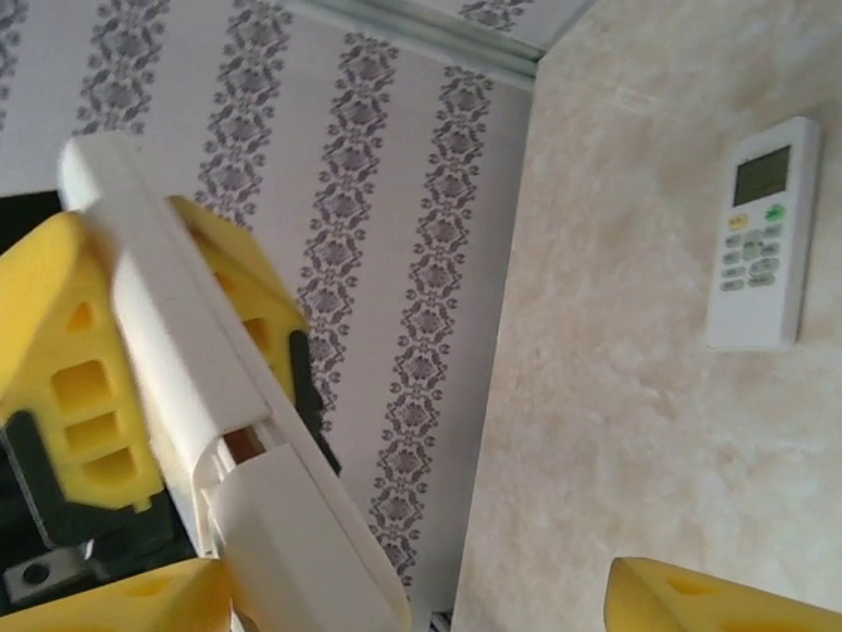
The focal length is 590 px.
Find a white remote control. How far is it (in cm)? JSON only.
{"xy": [771, 168], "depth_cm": 33.2}
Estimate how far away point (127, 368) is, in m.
0.117
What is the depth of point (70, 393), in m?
0.116
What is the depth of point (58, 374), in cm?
11.4
